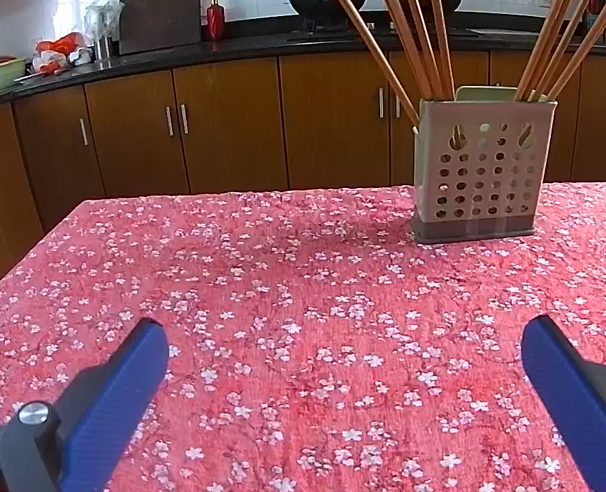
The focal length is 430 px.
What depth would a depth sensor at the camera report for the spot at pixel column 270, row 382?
About 0.9 feet
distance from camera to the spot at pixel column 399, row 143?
About 4.9 feet
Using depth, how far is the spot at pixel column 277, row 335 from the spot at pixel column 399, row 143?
About 4.3 feet
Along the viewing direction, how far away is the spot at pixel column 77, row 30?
About 5.9 feet
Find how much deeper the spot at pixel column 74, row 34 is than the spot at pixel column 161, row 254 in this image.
About 4.4 feet
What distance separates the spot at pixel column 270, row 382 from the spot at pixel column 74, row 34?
About 7.2 feet
